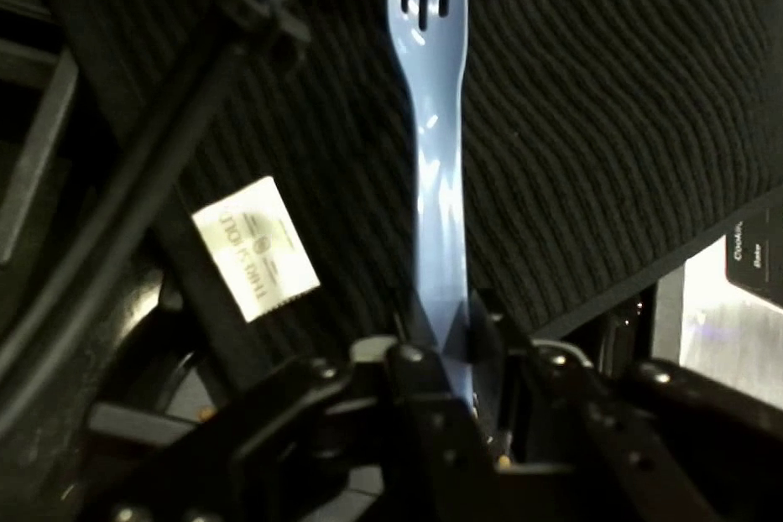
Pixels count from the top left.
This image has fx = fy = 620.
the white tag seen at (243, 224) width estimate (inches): 1.1
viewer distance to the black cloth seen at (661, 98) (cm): 24.2
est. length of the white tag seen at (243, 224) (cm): 3.9
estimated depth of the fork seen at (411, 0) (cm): 18.6
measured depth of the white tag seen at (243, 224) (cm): 20.2
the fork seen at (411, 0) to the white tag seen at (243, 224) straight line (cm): 8.7
